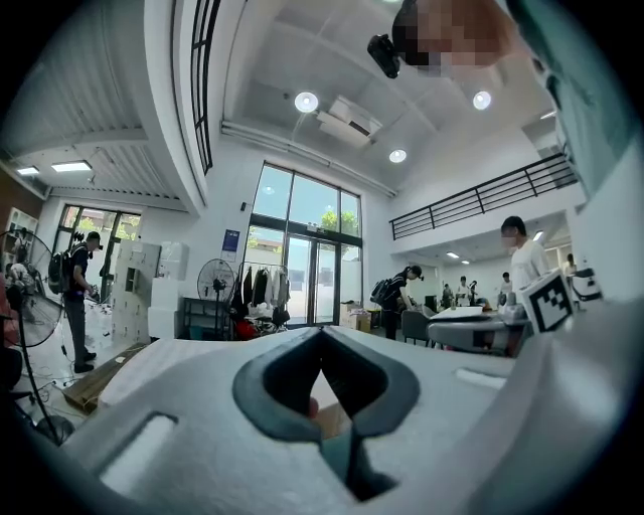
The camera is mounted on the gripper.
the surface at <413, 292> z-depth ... 5.367 m.
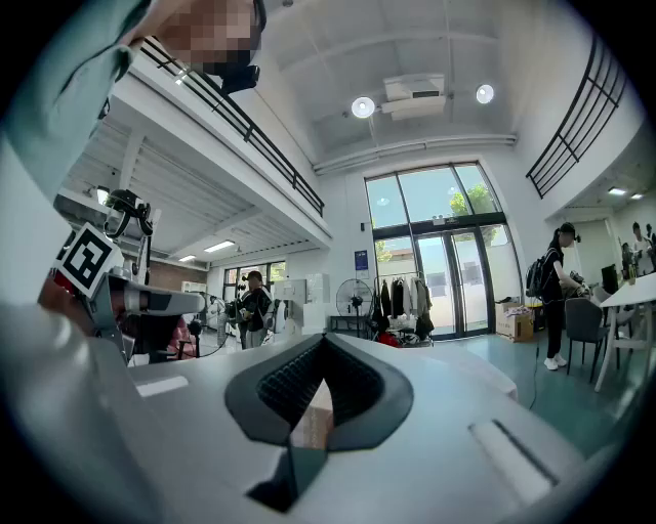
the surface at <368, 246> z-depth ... 3.373 m.
